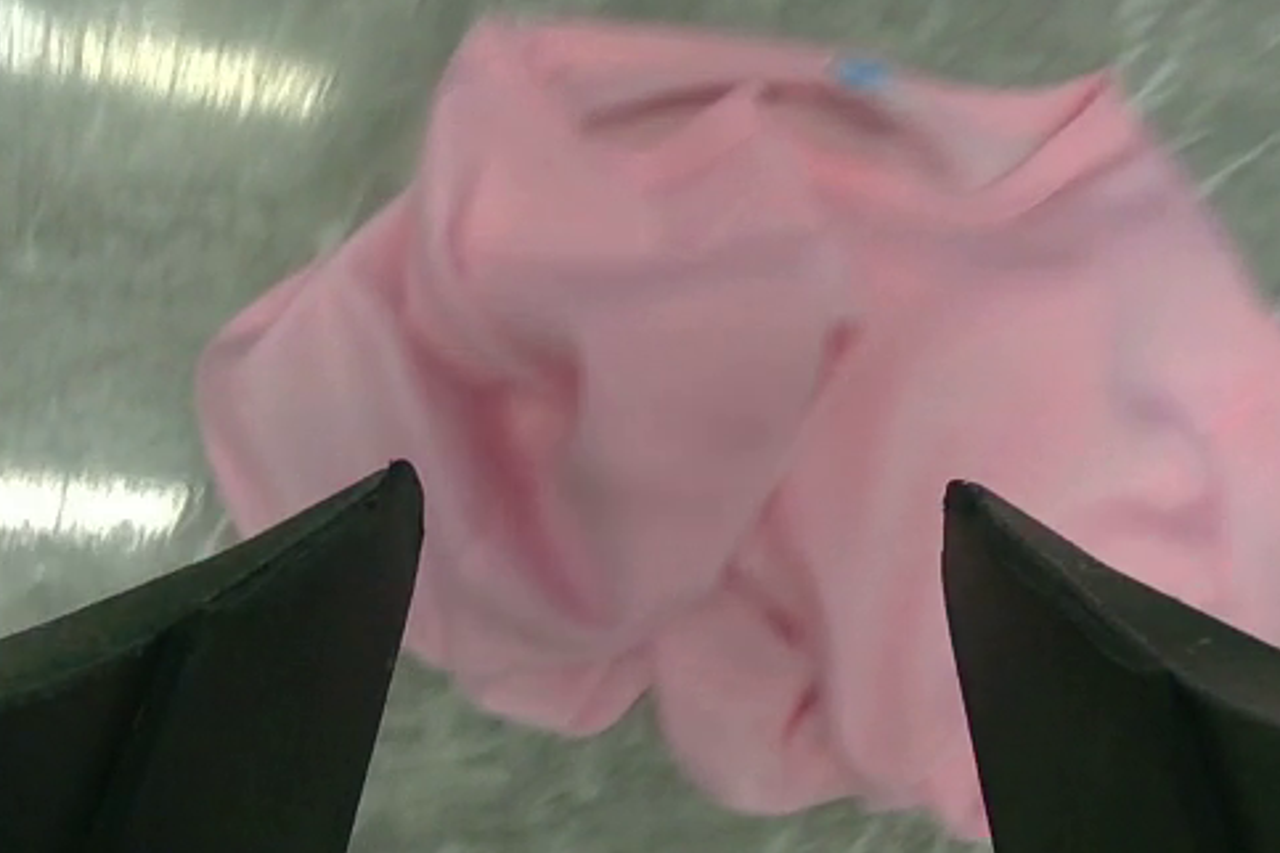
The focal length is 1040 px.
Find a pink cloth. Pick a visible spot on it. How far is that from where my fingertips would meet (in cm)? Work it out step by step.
Where the fingertips would meet: pixel (678, 501), depth: about 14.9 cm
Pink cloth: pixel (690, 316), depth: about 23.2 cm
Ahead = object depth - fingertip depth = 23.2 - 14.9 = 8.3 cm
Right of the fingertips: about -0.1 cm
Down from the fingertips: about -3.1 cm
Distance = sqrt(ahead^2 + right^2 + down^2) = sqrt(8.3^2 + (-0.1)^2 + (-3.1)^2) = 8.9 cm
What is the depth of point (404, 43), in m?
0.266
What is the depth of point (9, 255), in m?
0.244
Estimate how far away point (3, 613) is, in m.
0.255
